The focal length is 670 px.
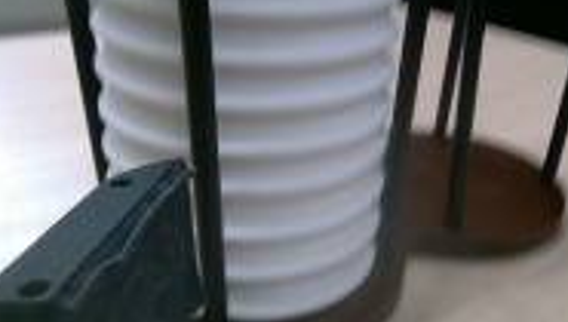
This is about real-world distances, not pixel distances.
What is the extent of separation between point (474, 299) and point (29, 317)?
18.6 cm

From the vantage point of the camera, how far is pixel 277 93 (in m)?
0.169

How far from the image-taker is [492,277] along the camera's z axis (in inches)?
9.40

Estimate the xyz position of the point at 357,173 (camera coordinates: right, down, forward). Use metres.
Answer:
(0.022, 0.003, 0.189)

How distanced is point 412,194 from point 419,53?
0.088 metres

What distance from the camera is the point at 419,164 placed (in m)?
0.300

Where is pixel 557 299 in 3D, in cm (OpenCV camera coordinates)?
(9.7, 4.9, 22.6)

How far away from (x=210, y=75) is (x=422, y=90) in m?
0.300

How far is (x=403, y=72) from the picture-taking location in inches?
7.89

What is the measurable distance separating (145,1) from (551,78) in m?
0.393

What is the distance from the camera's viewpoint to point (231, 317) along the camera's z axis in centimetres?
19.5

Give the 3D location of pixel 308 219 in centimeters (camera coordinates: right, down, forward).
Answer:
(0.7, 1.6, 18.6)

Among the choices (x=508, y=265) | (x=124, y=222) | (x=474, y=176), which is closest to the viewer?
(x=124, y=222)

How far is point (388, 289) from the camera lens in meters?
0.212

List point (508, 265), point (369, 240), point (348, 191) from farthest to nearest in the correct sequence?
point (508, 265) > point (369, 240) > point (348, 191)

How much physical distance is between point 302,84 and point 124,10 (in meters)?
0.047

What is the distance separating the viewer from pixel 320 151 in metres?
0.178

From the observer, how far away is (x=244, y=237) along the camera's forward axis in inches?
7.18

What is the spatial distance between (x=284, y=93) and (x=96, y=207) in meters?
0.091

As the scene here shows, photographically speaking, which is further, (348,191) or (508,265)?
(508,265)

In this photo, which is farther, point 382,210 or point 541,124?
point 541,124

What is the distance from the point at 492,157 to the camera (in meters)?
0.312

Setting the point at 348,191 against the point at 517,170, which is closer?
the point at 348,191
